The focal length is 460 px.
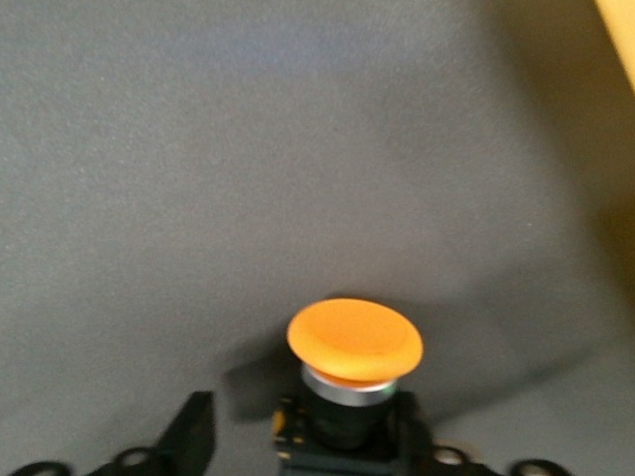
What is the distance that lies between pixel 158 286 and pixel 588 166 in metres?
0.14

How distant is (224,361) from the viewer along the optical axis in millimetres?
159

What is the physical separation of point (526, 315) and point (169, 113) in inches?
5.18

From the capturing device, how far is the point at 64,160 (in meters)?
0.14

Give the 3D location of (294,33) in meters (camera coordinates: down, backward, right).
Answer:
(-0.058, -0.133, -0.006)

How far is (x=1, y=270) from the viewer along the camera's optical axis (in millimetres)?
151

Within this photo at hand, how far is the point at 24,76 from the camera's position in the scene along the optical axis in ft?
0.45

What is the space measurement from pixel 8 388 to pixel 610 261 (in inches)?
8.33

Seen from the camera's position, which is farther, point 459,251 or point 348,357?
point 459,251

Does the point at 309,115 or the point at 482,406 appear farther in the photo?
the point at 482,406

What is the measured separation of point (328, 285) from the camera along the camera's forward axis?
0.496 ft

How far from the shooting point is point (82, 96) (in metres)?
0.14

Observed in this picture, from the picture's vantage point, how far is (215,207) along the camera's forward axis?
5.72 inches

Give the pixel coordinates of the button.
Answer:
(355, 342)

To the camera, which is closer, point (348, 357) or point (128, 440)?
point (348, 357)

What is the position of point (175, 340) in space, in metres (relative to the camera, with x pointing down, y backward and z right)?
(0.035, -0.157, -0.049)

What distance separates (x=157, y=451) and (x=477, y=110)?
13.0cm

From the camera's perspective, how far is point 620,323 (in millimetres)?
152
